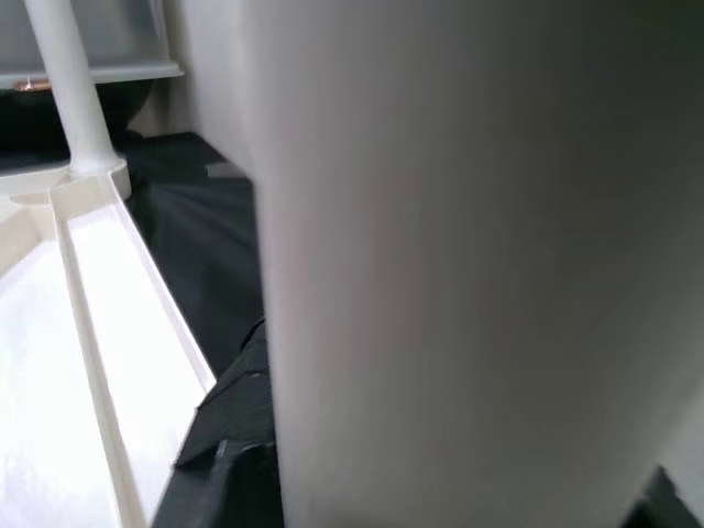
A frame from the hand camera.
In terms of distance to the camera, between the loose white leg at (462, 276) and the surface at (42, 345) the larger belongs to the surface at (42, 345).
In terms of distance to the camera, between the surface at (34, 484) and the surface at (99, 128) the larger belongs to the surface at (99, 128).
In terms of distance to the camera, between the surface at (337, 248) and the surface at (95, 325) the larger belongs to the surface at (95, 325).
